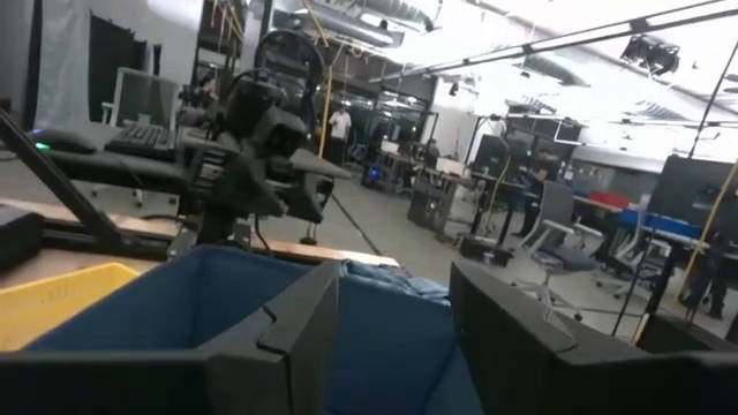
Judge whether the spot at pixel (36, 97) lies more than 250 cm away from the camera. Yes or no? Yes
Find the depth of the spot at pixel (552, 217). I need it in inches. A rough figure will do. Looks like 128 in.
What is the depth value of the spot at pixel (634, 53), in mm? Depth: 4176 mm.
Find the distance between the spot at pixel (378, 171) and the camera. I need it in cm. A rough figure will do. About 554 cm from the camera.
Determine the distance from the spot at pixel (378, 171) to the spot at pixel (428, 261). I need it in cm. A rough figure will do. About 227 cm.
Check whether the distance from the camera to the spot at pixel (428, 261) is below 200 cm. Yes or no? No
